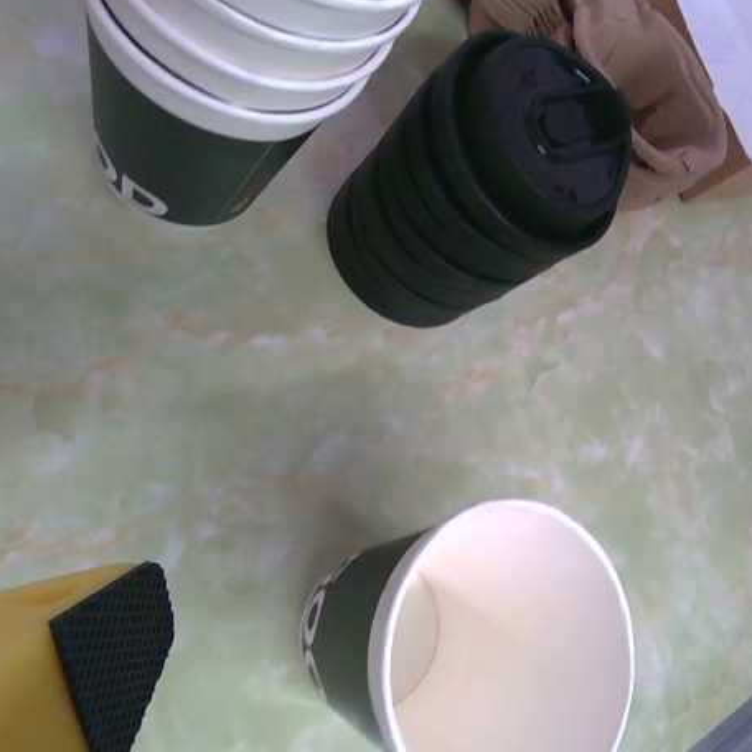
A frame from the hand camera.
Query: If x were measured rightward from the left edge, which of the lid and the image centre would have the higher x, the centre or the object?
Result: the object
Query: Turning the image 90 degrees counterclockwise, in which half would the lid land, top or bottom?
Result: top
